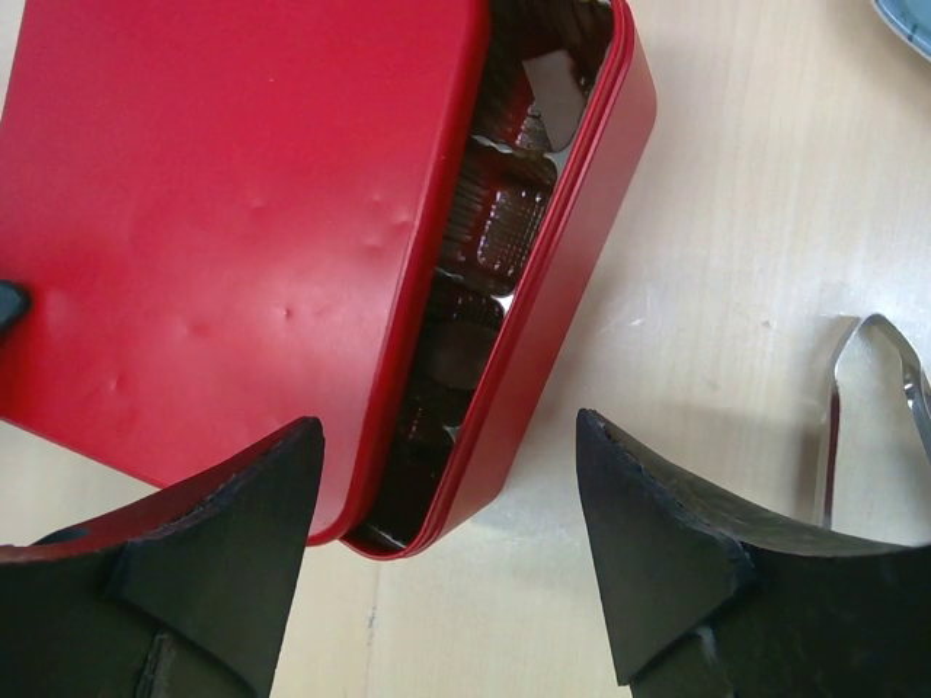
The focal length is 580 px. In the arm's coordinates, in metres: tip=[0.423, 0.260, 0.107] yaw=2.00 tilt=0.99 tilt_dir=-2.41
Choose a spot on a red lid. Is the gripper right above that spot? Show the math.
Red lid: at (227, 173)
Spot straight below the gripper: (478, 422)
Error right in the picture: about -0.075 m
Error up in the picture: about 0.078 m
Picture right, in the arm's axes = (cos(yaw), sin(yaw)) = (cos(2.00), sin(2.00)) = (-0.416, 0.909)
Picture up, in the arm's axes = (-sin(yaw), cos(yaw)) = (-0.909, -0.416)
Move = error right * picture right + error up * picture up = -0.075 * (-0.416, 0.909) + 0.078 * (-0.909, -0.416) = (-0.040, -0.101) m
Goal = tip + move = (0.423, 0.260) + (-0.040, -0.101) = (0.383, 0.159) m
Length of the move = sqrt((-0.040)^2 + (-0.101)^2) = 0.109 m
Lined up (within 0.02 m)? 0.109 >= 0.02, so no
